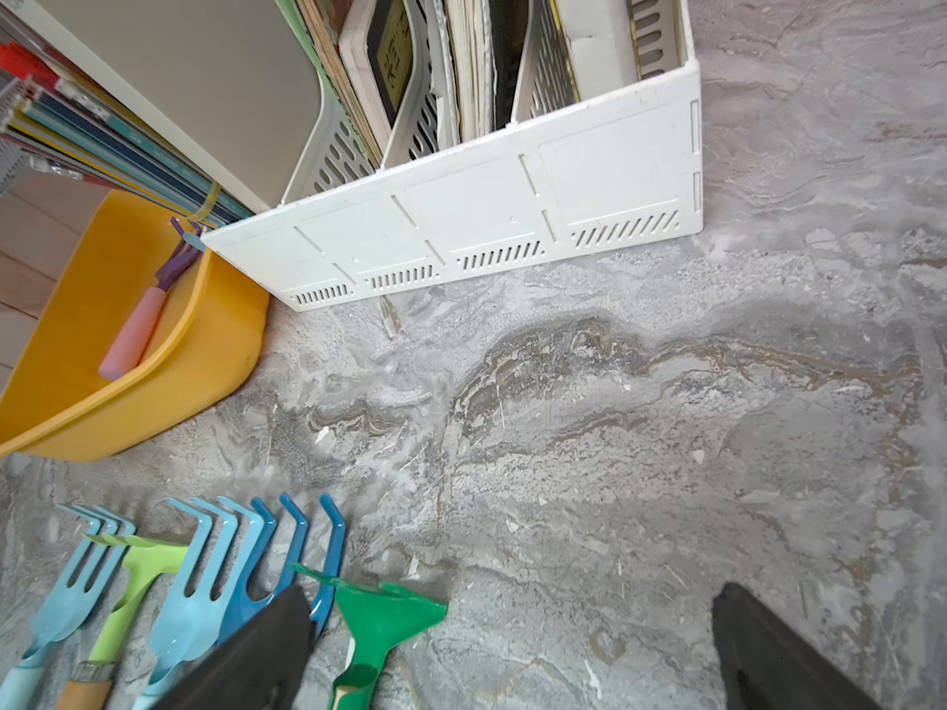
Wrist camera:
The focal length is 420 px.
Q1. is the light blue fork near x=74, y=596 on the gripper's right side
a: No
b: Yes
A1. a: No

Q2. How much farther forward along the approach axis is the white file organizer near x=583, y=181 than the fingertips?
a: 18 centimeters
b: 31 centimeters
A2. a: 18 centimeters

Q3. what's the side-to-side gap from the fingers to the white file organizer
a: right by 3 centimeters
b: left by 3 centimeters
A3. a: right by 3 centimeters

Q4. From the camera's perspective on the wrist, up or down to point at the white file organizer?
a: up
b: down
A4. a: up

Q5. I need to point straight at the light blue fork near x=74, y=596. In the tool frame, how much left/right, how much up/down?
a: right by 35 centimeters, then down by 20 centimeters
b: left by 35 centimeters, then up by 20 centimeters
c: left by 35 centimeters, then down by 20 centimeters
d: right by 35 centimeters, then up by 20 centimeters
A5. c: left by 35 centimeters, then down by 20 centimeters

